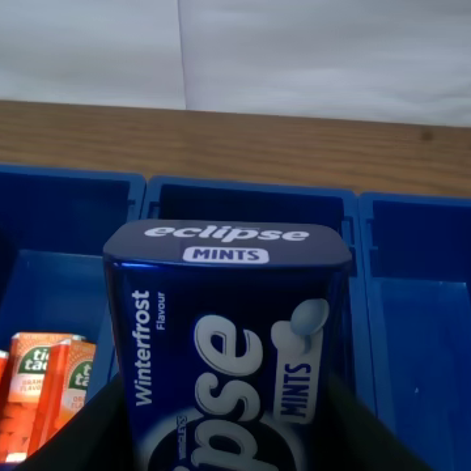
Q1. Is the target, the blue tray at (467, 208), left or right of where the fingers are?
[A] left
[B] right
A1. B

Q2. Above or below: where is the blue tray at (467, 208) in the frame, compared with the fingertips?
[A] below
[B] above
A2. B

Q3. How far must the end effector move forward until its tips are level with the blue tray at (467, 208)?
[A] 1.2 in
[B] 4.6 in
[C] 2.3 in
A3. B

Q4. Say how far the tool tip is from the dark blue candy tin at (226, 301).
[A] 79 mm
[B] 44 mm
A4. B

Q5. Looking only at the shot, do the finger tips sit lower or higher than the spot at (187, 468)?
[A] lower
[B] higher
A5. B

